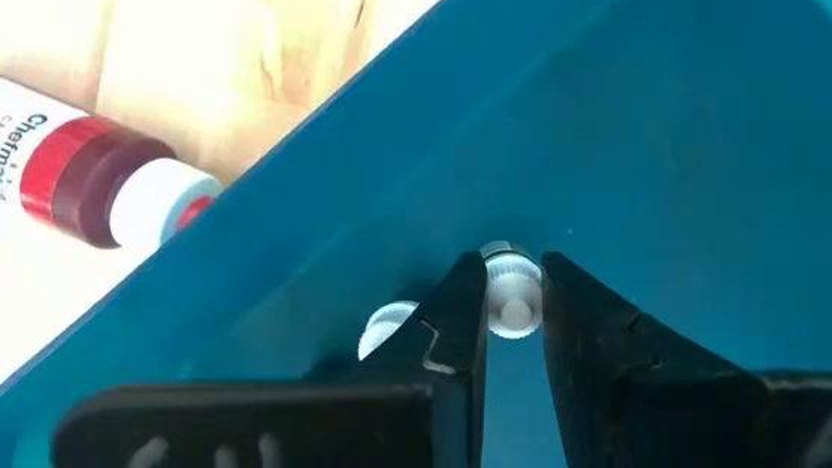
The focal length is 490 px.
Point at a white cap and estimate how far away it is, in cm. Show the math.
Pixel: (168, 186)
Endpoints: (116, 238), (193, 167)
Size in the image = √((193 − 116)² + (238 − 167)²) = 105 px
Actual size ≈ 2.7 cm
Distance from the camera = focal length × actual size ÷ size in the image = 490 × 2.7 ÷ 105 = 12.6 cm
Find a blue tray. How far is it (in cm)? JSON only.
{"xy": [654, 106], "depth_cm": 14.5}
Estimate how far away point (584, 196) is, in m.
0.15
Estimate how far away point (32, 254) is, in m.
0.16
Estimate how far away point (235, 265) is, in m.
0.12
